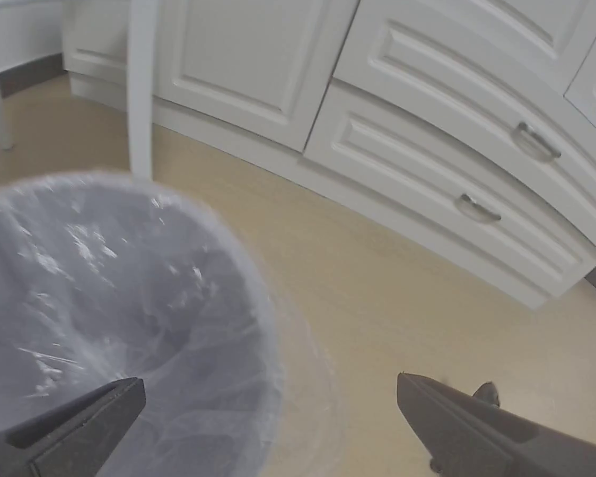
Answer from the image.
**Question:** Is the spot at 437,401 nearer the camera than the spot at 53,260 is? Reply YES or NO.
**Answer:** YES.

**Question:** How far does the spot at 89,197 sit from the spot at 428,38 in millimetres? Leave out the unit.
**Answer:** 524

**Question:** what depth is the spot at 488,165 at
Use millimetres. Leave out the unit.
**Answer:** 487

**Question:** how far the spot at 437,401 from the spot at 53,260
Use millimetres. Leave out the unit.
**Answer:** 227

